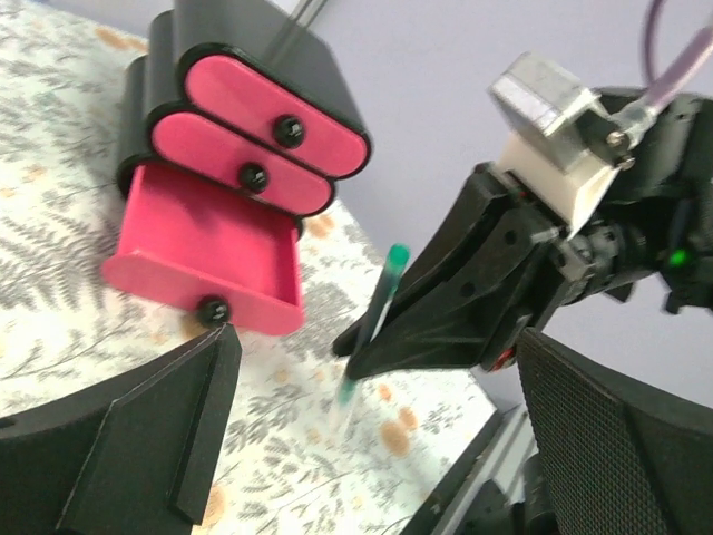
Say whether the surface at [135, 458] sits closer to the lens than the surface at [362, 255] does.
[a] Yes [b] No
a

Camera-wise, the surface at [8, 390] or the surface at [72, 126], which is closer?
[a] the surface at [8, 390] [b] the surface at [72, 126]
a

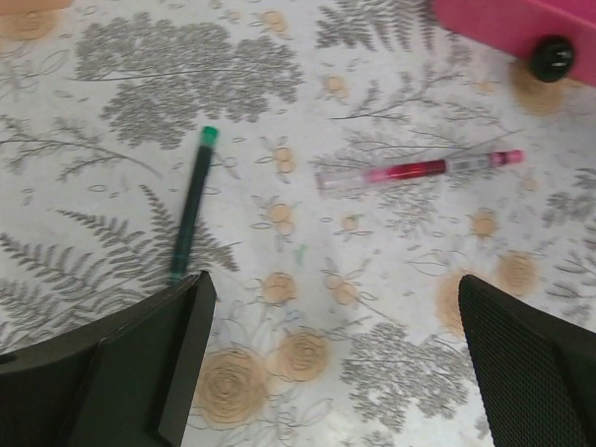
Say whether the surface at [139, 424] sits closer to the lens than the surface at [223, 338] does.
[a] No [b] Yes
b

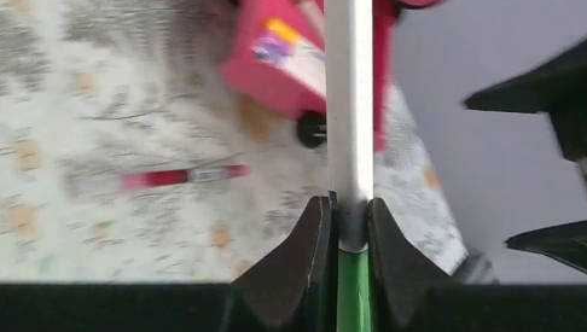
Say whether the surface at [77, 173] sits closer to the lens than the surface at [211, 17] does.
[a] No [b] Yes
b

